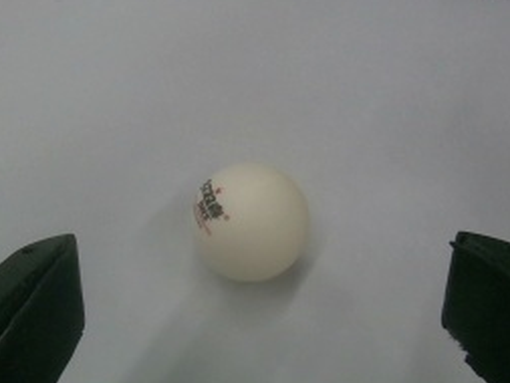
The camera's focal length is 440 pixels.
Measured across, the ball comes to 36 mm.
